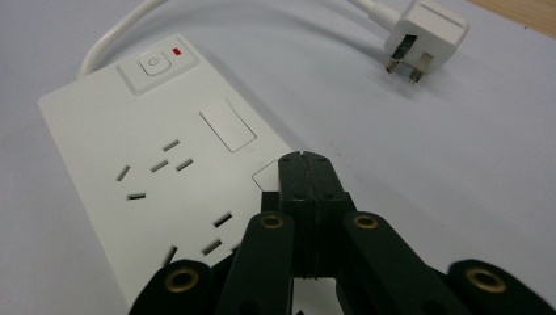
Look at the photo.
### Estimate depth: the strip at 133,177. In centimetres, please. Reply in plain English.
About 12.2 centimeters.

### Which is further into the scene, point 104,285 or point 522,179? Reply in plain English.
Point 522,179 is the more distant one.

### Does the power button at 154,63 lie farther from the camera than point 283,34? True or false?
false

